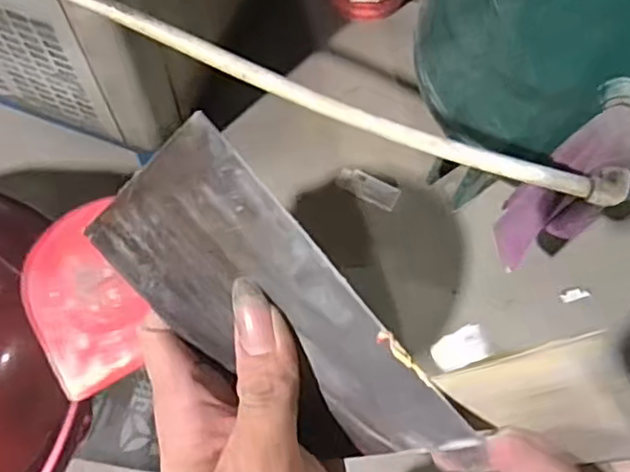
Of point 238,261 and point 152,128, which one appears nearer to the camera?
point 238,261

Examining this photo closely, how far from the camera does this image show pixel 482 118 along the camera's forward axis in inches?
45.42

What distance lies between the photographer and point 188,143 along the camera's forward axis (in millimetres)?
221

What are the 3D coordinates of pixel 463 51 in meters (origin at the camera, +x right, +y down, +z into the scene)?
(0.250, -0.310, 1.089)

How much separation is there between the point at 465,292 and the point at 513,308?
0.120m

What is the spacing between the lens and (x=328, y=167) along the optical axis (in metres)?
1.575

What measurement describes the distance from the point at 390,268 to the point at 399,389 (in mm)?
1315

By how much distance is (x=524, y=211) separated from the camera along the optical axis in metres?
1.264

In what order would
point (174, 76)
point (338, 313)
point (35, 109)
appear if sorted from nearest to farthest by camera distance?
point (338, 313), point (174, 76), point (35, 109)

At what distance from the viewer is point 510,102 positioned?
1.065 metres

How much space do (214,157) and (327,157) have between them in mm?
1358

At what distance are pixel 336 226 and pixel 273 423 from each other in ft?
4.068

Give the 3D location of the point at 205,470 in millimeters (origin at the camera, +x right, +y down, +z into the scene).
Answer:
(-37, 80, 228)

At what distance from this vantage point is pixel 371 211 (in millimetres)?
1554

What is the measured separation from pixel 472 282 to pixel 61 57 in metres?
0.982

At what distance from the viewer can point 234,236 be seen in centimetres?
23.1

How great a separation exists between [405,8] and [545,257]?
712 millimetres

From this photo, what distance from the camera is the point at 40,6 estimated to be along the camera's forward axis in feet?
3.500

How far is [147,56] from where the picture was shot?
1.192 meters

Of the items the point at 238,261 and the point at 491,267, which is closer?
the point at 238,261

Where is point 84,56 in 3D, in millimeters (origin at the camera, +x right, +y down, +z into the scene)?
(-411, -319, 1174)

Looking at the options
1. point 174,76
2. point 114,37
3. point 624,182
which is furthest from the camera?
point 174,76

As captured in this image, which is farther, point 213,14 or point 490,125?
point 213,14
